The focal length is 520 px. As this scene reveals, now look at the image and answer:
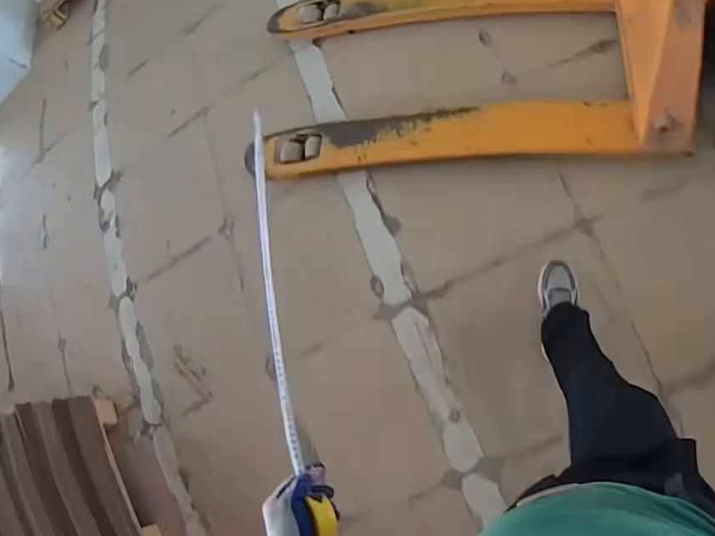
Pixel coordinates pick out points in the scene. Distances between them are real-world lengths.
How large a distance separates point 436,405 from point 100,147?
62.85 inches

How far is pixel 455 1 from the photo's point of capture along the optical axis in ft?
4.650

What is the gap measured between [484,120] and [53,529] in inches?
62.75

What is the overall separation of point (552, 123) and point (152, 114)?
1.377m

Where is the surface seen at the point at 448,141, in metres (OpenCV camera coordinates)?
(0.227, -0.337, 1.335)

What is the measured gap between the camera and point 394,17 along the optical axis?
1.477 m

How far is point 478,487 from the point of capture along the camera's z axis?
1206 millimetres

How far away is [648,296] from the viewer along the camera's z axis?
3.813 ft

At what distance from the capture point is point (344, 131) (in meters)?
1.446

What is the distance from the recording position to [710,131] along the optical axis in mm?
1134

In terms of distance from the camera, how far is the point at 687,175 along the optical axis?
1130 mm

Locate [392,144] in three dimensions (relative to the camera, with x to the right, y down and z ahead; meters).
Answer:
(0.087, -0.337, 1.395)

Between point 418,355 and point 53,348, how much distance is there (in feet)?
4.806

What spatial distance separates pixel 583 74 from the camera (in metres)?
1.277

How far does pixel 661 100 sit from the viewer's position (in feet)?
3.487

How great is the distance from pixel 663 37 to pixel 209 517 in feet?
6.019

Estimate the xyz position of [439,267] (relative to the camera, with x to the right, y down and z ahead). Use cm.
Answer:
(21.4, -0.1, 135.1)
